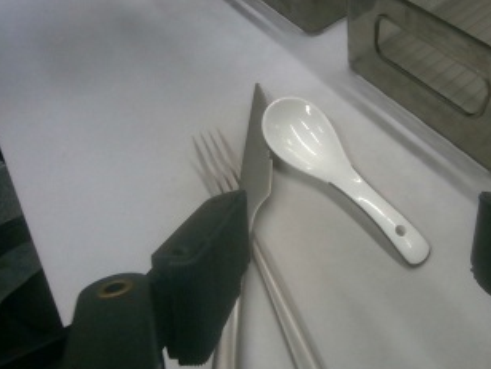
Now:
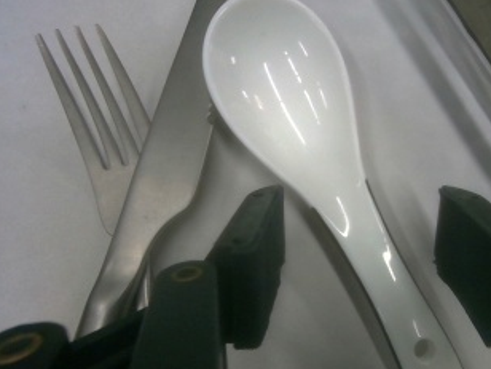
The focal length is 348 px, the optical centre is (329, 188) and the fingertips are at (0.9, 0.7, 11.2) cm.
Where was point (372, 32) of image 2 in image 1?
[338, 107]
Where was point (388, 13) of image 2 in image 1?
[344, 96]
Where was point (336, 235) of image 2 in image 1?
[343, 190]
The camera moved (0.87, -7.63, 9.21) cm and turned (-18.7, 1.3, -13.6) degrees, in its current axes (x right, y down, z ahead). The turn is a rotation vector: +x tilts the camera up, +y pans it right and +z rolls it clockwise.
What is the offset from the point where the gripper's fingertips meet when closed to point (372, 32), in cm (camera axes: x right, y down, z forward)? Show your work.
Match in image 1: (338, 107)
Lens distortion: small
With the camera's turn undone = (338, 107) rotated by (18.7, -1.3, 13.6) degrees = (367, -22)
Shift in y = -22 - 32 = -54 px
Pixels from centre = -22 - 188 = -210 px
Depth = (focal length * move down - pixels from centre * move ahead) / shift = (348 * (-7.63) - (-210) * 9.21) / (-54) = (-2655.24 - (-1934.1)) / (-54) = -721.14 / (-54) = 13.4 cm
Right of the camera = (x - centre x) * depth / focal length = (372 - 329) * 13.4 / 348 = 1.7 cm
Down from the camera = (y - centre y) * depth / focal length = (32 - 188) * 13.4 / 348 = -6.0 cm
Offset = (right, down, depth) - fingertips = (1.7, -6.0, 13.4) - (0.9, 0.7, 11.2) = (0.8, -6.7, 2.2) cm
Is that point where the fingertips would close? no
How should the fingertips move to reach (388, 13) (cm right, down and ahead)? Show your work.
Match in image 1: (344, 96)
Lens distortion: small
With the camera's turn undone = (344, 96) rotated by (18.7, -1.3, 13.6) degrees = (377, -34)
Shift in y = -34 - 13 = -47 px
Pixels from centre = -34 - 188 = -222 px
Depth = (focal length * move down - pixels from centre * move ahead) / shift = (348 * (-7.63) - (-222) * 9.21) / (-47) = (-2655.24 - (-2044.62)) / (-47) = -610.62 / (-47) = 13.0 cm
Right of the camera = (x - centre x) * depth / focal length = (388 - 329) * 13.0 / 348 = 2.2 cm
Down from the camera = (y - centre y) * depth / focal length = (13 - 188) * 13.0 / 348 = -6.5 cm
Offset = (right, down, depth) - fingertips = (2.2, -6.5, 13.0) - (0.9, 0.7, 11.2) = (1.3, -7.2, 1.8) cm
Is that point where the fingertips would close? no
